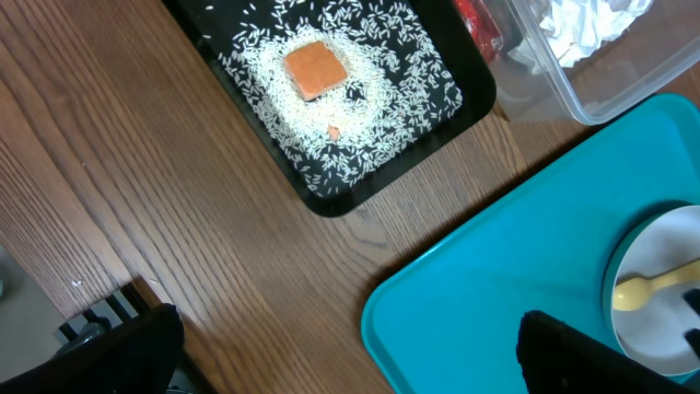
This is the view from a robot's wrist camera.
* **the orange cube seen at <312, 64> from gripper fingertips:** 234 mm
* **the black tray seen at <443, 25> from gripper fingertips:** 285 mm
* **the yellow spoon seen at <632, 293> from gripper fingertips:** 420 mm
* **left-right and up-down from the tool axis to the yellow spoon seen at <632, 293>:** right 302 mm and down 186 mm
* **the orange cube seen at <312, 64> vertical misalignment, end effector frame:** up 44 mm
